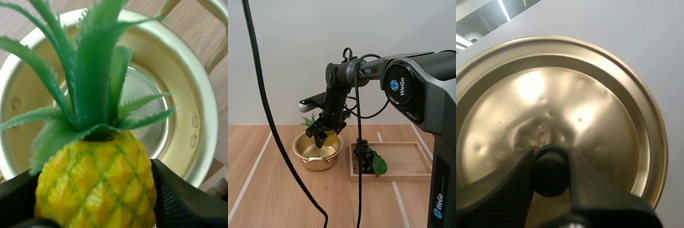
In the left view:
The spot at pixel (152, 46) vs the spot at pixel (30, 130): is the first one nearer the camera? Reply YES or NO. YES
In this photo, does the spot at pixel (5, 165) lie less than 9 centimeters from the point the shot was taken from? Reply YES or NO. NO
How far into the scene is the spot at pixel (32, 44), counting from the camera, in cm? 13.6
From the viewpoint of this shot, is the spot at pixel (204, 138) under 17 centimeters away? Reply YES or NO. YES
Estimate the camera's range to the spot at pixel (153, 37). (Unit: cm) 12.4
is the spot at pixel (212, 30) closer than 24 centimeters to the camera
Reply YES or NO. YES
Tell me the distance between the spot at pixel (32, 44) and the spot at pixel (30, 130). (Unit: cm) 7.4
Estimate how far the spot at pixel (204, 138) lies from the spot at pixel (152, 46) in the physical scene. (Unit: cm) 7.4
